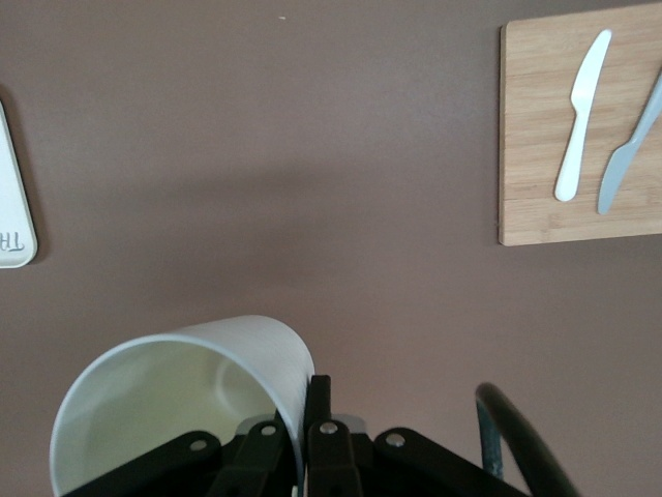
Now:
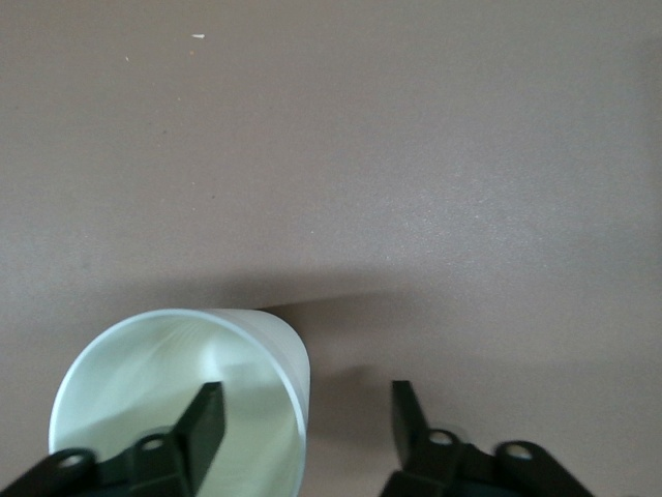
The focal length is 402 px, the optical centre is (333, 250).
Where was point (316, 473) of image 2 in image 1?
[341, 219]
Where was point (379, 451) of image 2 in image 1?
[367, 209]
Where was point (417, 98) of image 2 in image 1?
[387, 54]
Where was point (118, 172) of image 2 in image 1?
[248, 88]
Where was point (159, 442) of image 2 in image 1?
on the gripper
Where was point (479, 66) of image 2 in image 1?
[415, 38]
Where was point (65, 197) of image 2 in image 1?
[223, 100]
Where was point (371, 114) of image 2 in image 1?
[366, 61]
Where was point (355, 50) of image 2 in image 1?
[359, 28]
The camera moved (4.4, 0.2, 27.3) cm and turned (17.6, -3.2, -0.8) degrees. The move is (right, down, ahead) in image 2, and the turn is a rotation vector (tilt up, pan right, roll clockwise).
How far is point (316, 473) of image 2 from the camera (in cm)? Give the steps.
Match in image 1: (341, 219)
Lens distortion: small
Corrected for the turn = (341, 219) rotated by (-17.6, 3.2, 0.8) degrees = (364, 345)
Parallax in y = 345 - 473 = -128 px
Pixels from centre = 345 - 250 = 95 px
Depth = (focal length · move down - pixels from centre · move ahead) / parallax = (402 · 0.2 - 95 · 27.3) / (-128) = (80.4 - 2593.5) / (-128) = -2513.1 / (-128) = 19.6 cm
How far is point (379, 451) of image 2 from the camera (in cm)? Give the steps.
Match in image 1: (367, 209)
Lens distortion: small
Corrected for the turn = (367, 209) rotated by (-17.6, 3.2, 0.8) degrees = (390, 335)
Parallax in y = 335 - 451 = -116 px
Pixels from centre = 335 - 250 = 85 px
Depth = (focal length · move down - pixels from centre · move ahead) / parallax = (402 · 0.2 - 85 · 27.3) / (-116) = (80.4 - 2320.5) / (-116) = -2240.1 / (-116) = 19.3 cm
